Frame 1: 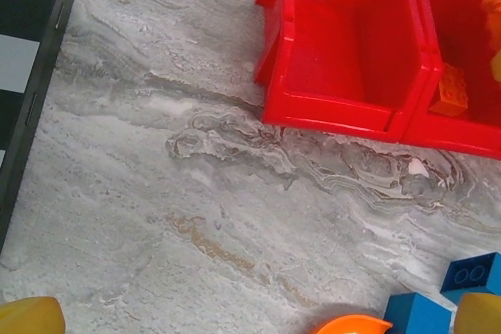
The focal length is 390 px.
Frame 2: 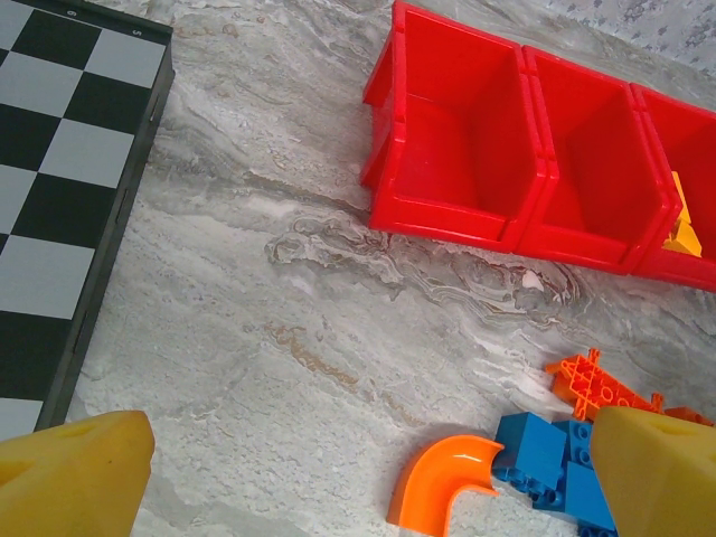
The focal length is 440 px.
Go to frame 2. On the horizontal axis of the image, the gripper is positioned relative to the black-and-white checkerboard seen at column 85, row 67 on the right.
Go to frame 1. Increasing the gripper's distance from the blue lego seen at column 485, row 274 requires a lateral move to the left.
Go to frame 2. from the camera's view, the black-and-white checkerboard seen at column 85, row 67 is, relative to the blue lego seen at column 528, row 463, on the left.
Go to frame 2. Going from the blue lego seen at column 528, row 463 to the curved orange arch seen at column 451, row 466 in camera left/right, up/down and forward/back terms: 4.9 cm left, 0.3 cm down and 0.3 cm forward.
